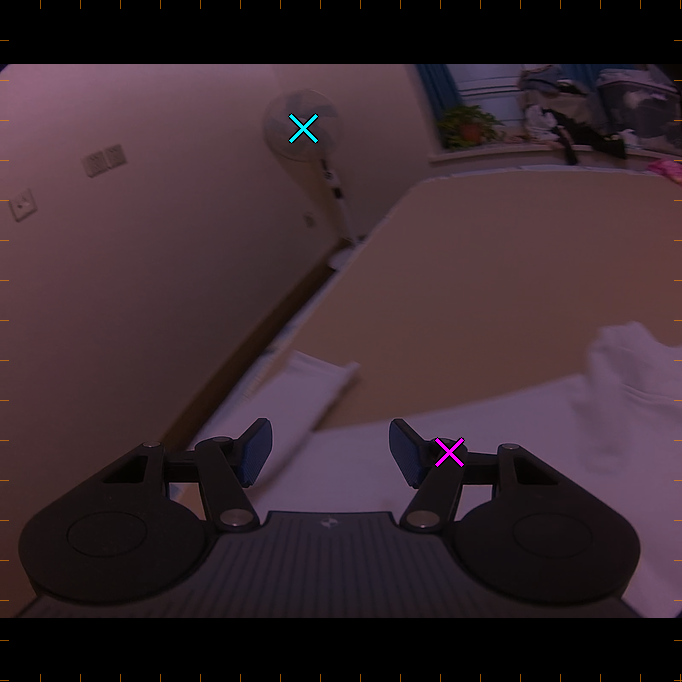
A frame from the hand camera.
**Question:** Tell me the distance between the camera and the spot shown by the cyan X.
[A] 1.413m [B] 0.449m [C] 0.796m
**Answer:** [A]

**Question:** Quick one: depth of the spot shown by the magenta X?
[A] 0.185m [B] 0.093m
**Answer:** [B]

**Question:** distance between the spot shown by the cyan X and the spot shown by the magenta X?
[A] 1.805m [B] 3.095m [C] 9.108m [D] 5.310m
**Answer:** [A]

